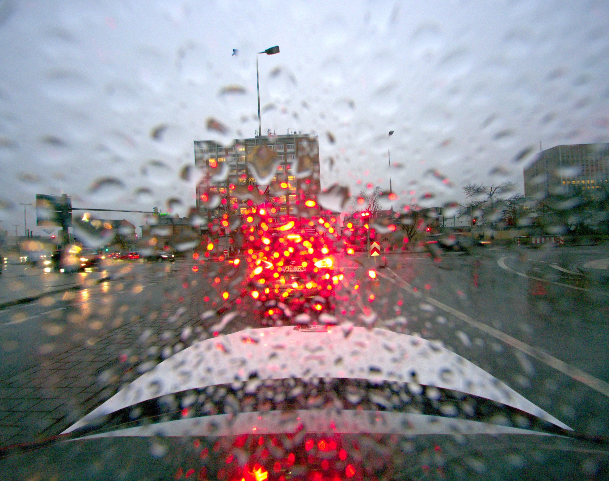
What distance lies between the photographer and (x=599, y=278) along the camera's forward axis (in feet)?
25.4

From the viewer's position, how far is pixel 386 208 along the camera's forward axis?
40.3 ft

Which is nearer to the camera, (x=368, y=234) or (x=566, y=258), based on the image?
(x=368, y=234)

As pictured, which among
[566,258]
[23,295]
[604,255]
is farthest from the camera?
[566,258]

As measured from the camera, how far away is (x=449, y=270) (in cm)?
1032

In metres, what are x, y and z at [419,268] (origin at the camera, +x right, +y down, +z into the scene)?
(5.61, 1.49, 11.59)

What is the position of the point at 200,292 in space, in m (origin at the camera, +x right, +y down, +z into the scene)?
(-3.12, 1.50, 6.54)

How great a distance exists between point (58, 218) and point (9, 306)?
1555 centimetres

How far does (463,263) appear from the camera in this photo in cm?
1241

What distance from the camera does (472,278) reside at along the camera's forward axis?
26.8 feet

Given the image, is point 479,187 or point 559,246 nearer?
point 559,246

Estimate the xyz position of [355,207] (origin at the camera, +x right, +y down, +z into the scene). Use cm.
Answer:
(321, -213, 1566)

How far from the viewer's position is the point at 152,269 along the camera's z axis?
52687mm

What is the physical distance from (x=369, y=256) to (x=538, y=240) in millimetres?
21259

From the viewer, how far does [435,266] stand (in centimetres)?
1140

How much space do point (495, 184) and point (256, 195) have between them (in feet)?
173

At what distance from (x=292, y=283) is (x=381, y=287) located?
8.66 metres

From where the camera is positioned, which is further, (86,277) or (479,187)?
(479,187)

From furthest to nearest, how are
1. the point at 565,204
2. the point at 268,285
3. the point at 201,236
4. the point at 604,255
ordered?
the point at 201,236 > the point at 565,204 > the point at 604,255 > the point at 268,285

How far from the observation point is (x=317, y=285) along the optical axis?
4.82 metres

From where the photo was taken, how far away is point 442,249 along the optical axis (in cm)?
1769

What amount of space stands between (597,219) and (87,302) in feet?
238

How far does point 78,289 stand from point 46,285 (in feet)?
9.96
